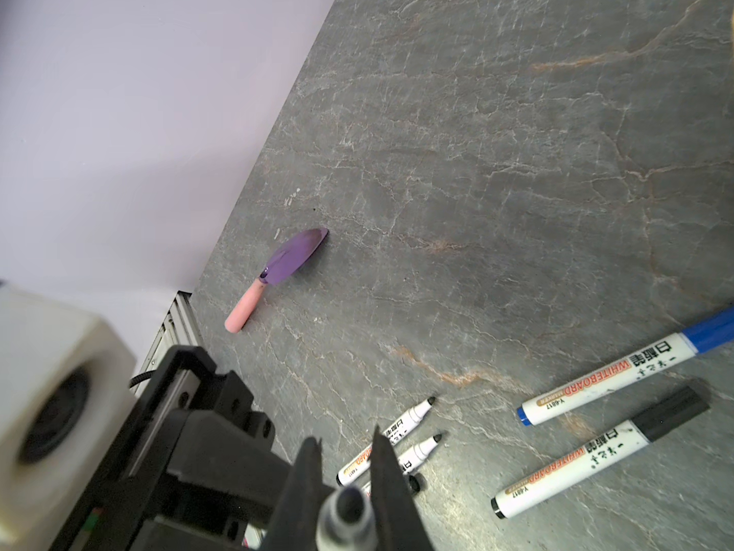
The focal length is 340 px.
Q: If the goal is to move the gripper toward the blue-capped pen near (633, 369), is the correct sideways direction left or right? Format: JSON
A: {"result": "right"}
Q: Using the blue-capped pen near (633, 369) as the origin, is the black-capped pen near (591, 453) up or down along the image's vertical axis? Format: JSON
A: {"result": "down"}
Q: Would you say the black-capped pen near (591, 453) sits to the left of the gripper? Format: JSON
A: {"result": false}
